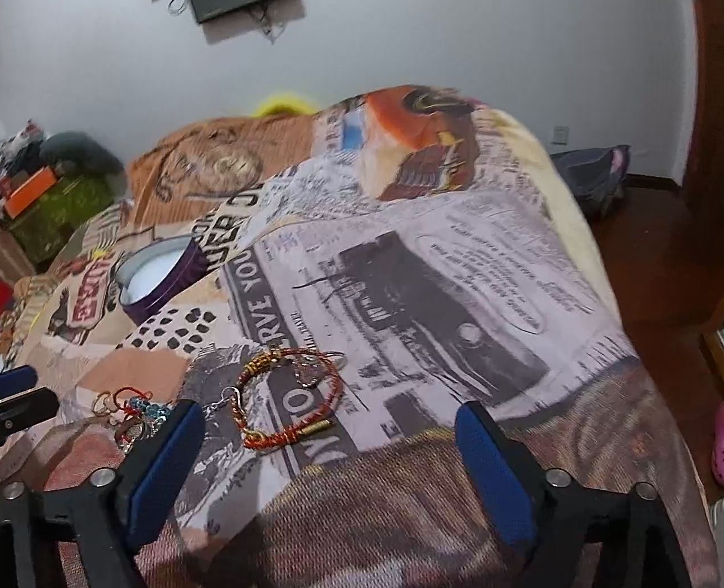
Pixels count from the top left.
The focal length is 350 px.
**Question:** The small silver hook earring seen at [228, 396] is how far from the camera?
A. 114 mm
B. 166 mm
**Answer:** B

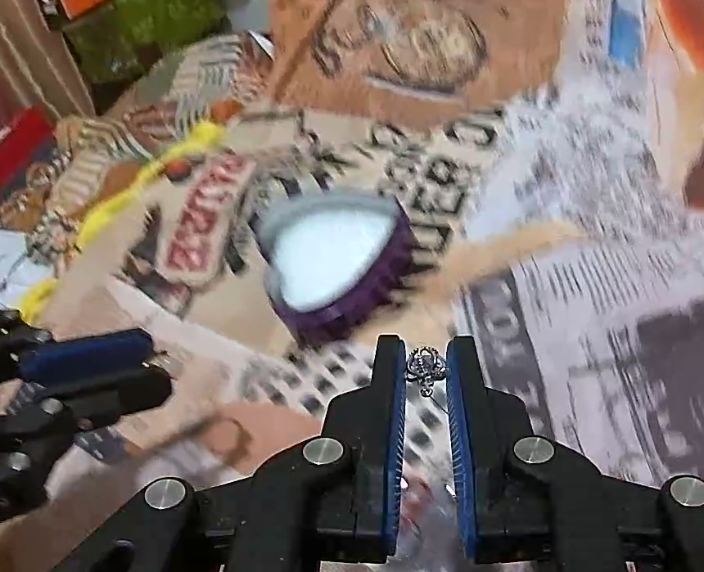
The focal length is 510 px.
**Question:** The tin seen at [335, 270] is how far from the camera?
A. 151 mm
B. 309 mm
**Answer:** B

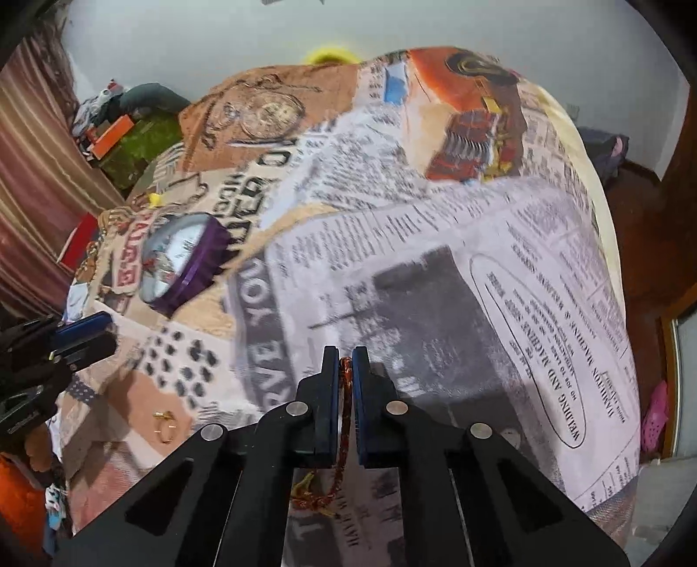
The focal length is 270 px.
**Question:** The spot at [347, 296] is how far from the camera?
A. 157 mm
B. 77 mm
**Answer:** A

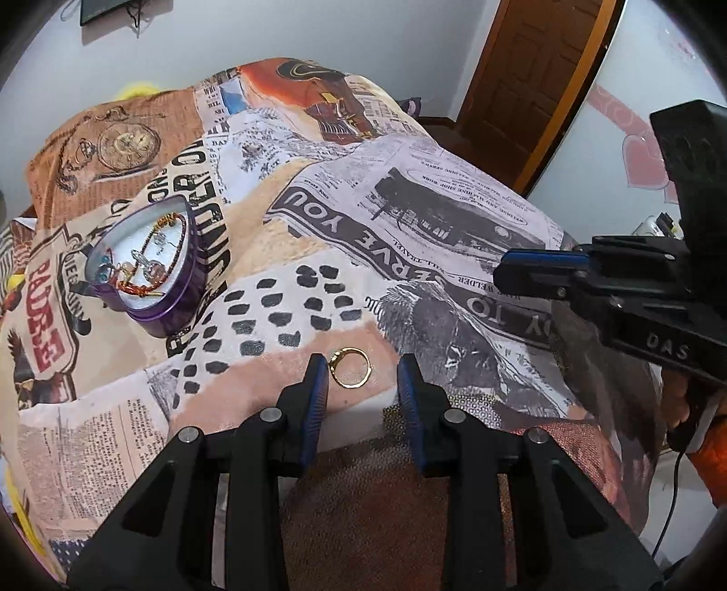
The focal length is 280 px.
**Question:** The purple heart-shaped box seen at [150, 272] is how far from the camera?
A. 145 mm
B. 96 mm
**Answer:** A

